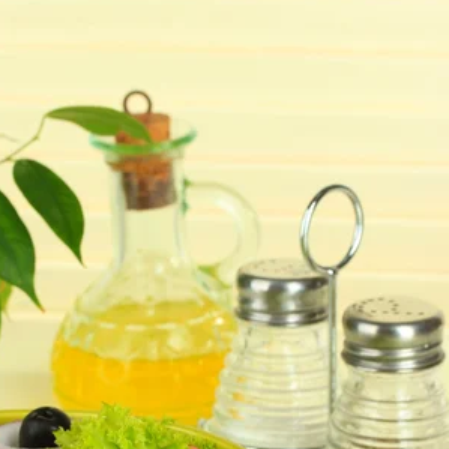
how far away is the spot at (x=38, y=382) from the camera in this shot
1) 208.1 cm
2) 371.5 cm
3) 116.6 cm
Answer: 3) 116.6 cm
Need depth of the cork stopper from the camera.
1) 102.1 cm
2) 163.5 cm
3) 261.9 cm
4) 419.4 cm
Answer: 1) 102.1 cm
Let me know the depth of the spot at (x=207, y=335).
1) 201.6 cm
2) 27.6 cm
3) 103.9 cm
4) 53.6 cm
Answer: 3) 103.9 cm
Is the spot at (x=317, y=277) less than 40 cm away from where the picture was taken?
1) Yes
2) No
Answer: 2) No
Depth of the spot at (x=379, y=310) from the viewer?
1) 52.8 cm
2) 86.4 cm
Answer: 2) 86.4 cm
